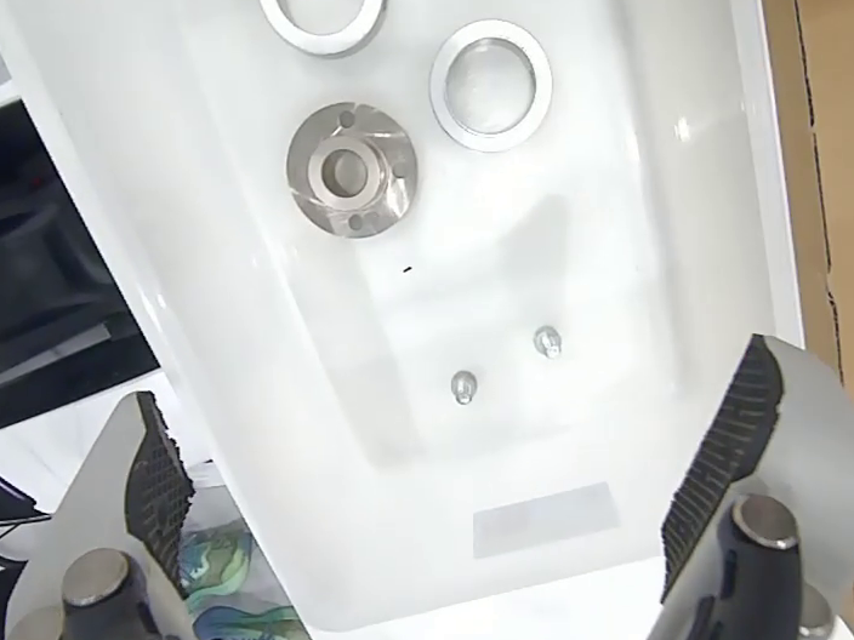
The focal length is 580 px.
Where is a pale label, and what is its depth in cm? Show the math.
Pixel: (544, 518)
Opposite edges: (473, 537), (613, 504)
Size in the image = sqrt((613 - 473)^2 + (537 - 504)^2) = 144 px
Real size: about 6.0 cm
Distance from the camera = focal length * real size / size in the image = 580 * 6.0 / 144 = 24.2 cm
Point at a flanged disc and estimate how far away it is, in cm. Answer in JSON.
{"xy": [352, 170], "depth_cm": 23.9}
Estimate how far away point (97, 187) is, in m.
0.175
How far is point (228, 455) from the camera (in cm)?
20.1
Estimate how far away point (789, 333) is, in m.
0.179
